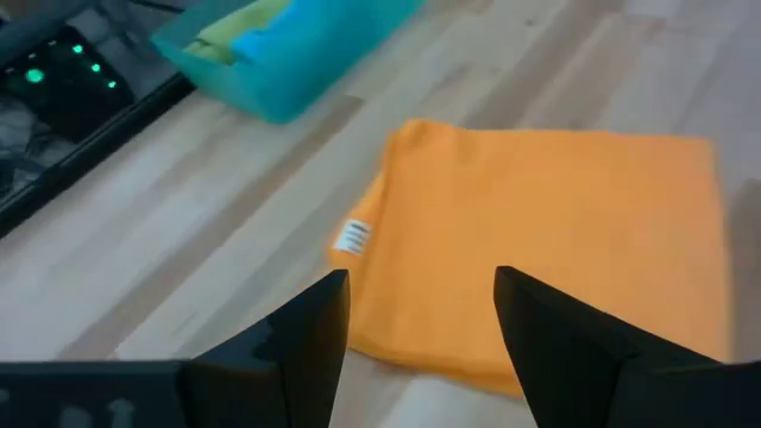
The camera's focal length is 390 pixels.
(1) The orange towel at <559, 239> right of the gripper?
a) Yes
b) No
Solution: a
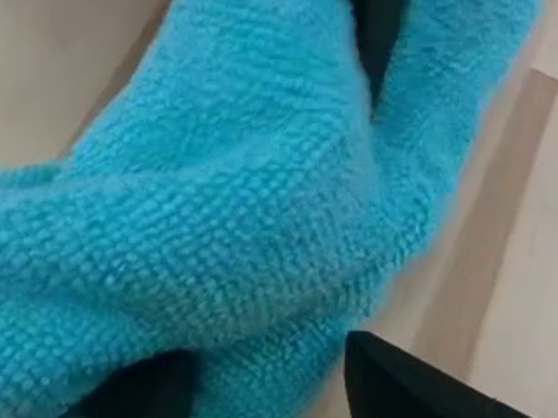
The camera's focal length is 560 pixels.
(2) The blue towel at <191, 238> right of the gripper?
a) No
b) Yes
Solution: a
